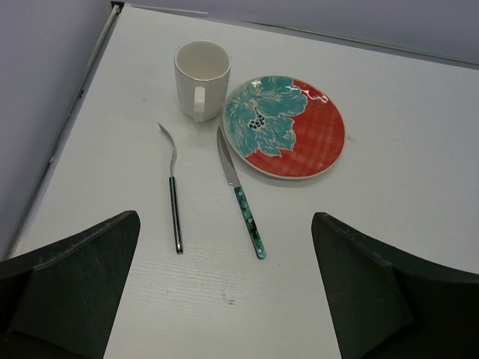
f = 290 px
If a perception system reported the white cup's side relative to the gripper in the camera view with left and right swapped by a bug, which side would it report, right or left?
Right.
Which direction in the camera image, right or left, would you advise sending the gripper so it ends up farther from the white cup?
Right.
